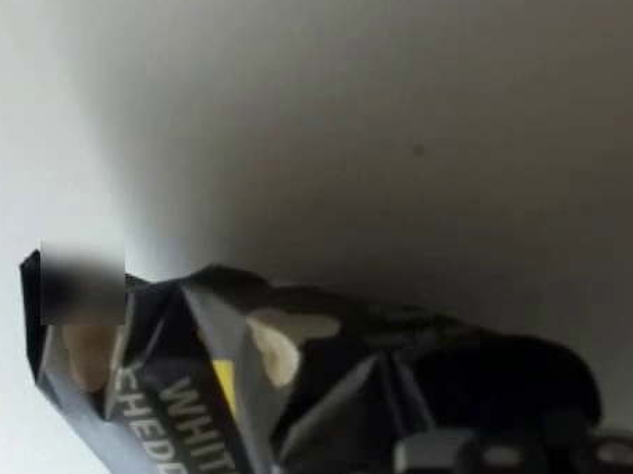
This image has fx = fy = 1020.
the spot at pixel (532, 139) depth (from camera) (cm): 18.7
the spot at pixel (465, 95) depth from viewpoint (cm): 19.0
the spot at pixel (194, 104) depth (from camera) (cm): 23.1
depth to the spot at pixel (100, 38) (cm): 23.7
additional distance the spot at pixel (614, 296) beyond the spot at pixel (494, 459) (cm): 6.9
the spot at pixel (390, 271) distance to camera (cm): 22.3
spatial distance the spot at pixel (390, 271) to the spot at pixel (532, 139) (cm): 5.0
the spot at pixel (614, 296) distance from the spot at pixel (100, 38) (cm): 12.8
